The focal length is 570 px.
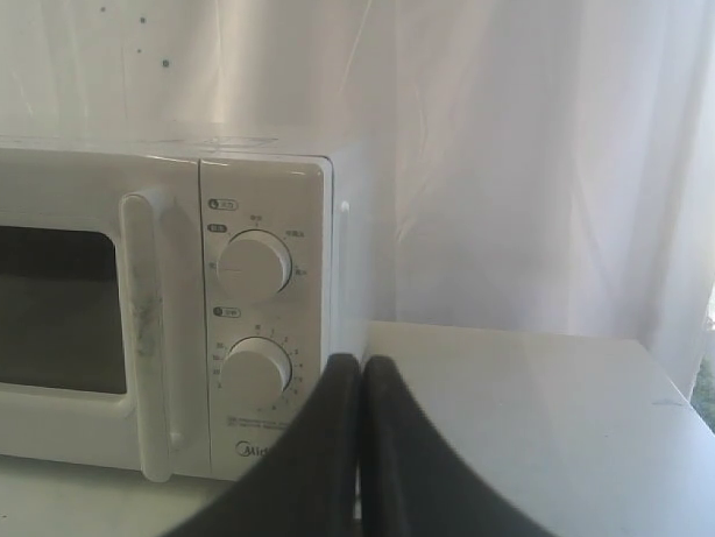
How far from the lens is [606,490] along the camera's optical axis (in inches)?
16.13

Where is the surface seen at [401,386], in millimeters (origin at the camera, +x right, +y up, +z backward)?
(8, -20, -101)

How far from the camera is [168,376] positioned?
0.39 meters

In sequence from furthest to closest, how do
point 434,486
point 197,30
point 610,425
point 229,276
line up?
point 197,30, point 610,425, point 229,276, point 434,486

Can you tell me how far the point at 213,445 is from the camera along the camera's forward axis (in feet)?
1.31

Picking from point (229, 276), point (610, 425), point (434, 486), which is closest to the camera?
point (434, 486)

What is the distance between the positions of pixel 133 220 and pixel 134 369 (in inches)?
4.21

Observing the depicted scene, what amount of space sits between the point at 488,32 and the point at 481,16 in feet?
0.06

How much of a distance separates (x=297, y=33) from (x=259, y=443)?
19.40 inches

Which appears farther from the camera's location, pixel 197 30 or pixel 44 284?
pixel 197 30

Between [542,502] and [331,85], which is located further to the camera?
[331,85]

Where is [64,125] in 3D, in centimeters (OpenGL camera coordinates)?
(-37.8, 18.5, -74.4)

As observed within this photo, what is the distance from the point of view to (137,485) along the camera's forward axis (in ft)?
1.41

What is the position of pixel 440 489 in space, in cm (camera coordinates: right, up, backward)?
(1.0, -2.7, -7.3)

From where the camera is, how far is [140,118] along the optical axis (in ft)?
2.38

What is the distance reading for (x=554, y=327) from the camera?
0.74 meters

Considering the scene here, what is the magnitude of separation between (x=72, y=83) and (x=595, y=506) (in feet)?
2.40

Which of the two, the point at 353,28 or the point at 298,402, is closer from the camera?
the point at 298,402

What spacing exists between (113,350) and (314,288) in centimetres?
16.3

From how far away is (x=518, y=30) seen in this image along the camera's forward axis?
634 mm

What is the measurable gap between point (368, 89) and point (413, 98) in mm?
56

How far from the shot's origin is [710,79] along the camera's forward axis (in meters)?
0.60

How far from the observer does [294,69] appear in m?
0.69
